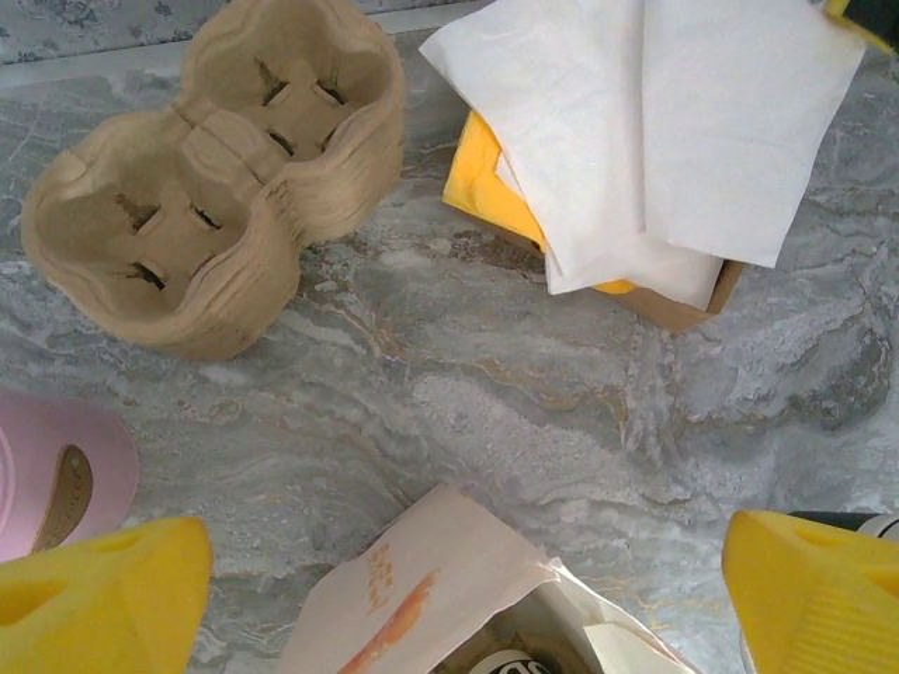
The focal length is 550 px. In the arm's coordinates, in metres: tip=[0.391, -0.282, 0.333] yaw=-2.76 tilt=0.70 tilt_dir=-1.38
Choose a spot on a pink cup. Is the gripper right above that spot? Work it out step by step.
Pink cup: pixel (66, 450)
Where the gripper would land: (396, 491)
Error right in the image: about -0.177 m
Error up in the image: about 0.024 m
Image right, in the arm's axes = (cos(yaw), sin(yaw)) = (cos(-2.76), sin(-2.76)) = (-0.928, -0.372)
Image up, in the arm's axes = (-sin(yaw), cos(yaw)) = (0.372, -0.928)
Move = error right * image right + error up * image up = -0.177 * (-0.928, -0.372) + 0.024 * (0.372, -0.928) = (0.173, 0.044) m
Goal = tip + move = (0.391, -0.282) + (0.173, 0.044) = (0.564, -0.238) m
Length of the move = sqrt(0.173^2 + 0.044^2) = 0.179 m
Lined up (within 0.02 m)? 0.179 >= 0.02, so no
